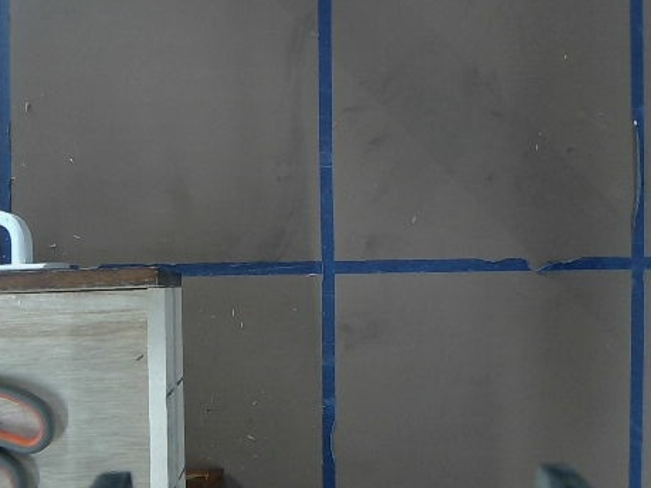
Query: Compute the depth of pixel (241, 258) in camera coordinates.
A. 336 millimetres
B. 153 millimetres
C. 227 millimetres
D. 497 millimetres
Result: D
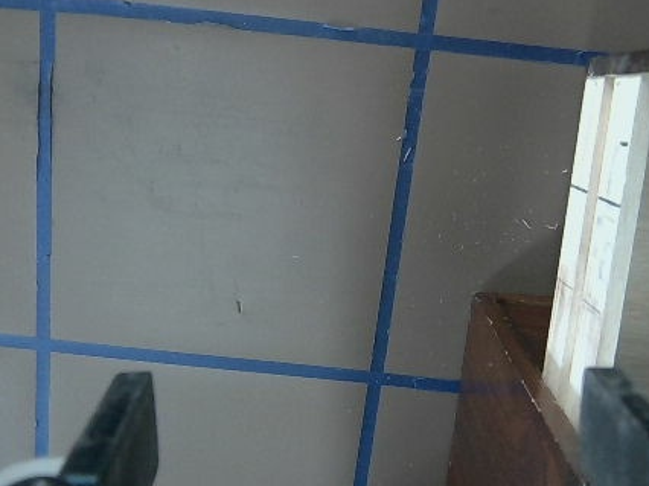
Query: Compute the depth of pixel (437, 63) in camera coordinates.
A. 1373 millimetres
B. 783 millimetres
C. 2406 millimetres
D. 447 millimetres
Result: D
